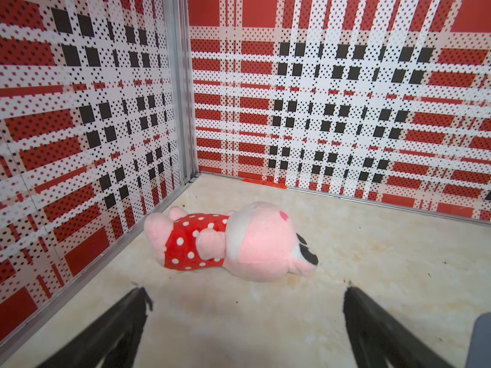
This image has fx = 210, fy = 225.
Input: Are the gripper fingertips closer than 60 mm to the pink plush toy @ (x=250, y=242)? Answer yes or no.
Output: No
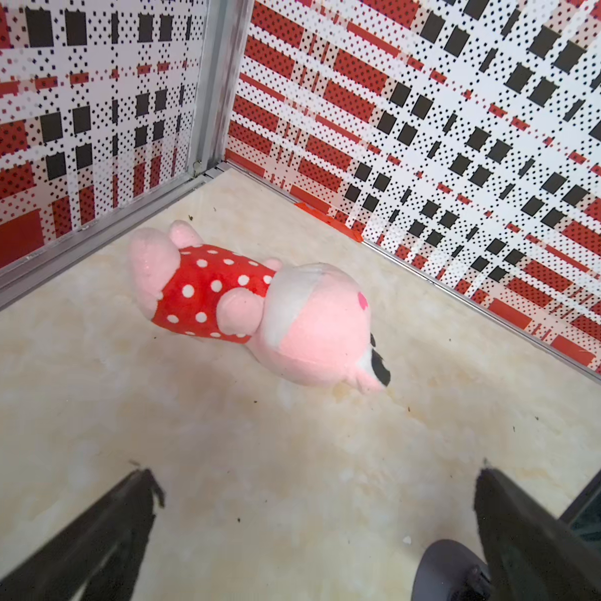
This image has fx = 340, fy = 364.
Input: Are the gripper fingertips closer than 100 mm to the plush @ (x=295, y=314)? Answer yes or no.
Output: No
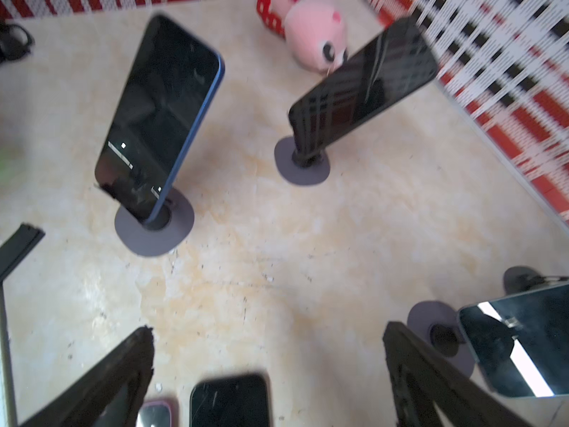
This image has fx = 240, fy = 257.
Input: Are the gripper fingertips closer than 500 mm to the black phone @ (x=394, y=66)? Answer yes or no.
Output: Yes
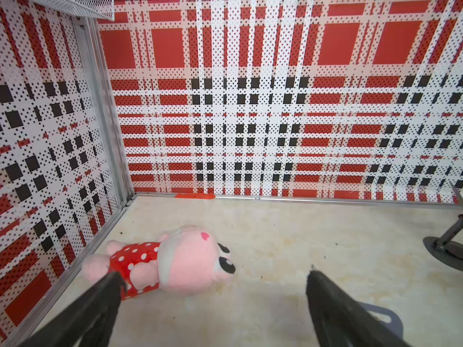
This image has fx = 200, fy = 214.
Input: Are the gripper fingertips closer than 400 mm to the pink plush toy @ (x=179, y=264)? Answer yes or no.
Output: Yes
